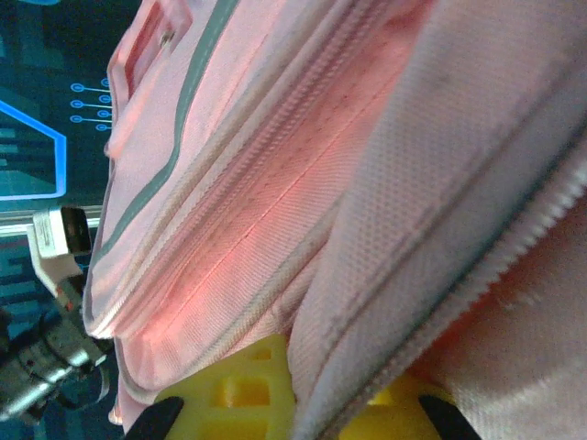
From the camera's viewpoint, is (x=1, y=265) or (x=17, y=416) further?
(x=1, y=265)

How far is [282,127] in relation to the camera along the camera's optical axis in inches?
3.49

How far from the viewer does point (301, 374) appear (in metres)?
0.07

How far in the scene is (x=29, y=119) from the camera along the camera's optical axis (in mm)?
562

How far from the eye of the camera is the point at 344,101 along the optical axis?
0.09 meters

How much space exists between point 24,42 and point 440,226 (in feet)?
1.92

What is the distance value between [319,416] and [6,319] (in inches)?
13.44

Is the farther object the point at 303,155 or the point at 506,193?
the point at 303,155

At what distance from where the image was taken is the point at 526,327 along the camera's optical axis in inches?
2.68

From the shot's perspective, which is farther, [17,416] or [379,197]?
[17,416]

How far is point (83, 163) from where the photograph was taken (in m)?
0.70

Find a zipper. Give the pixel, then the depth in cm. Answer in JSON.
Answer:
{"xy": [514, 248], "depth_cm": 4.9}

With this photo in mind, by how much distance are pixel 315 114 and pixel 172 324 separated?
0.09m

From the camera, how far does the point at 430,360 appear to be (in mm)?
73

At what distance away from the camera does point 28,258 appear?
781 millimetres

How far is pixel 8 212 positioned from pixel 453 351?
3.137ft

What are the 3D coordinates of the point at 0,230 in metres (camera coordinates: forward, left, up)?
(0.751, 0.623, -0.015)

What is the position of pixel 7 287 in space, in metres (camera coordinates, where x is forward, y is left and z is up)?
(0.743, 0.600, -0.133)
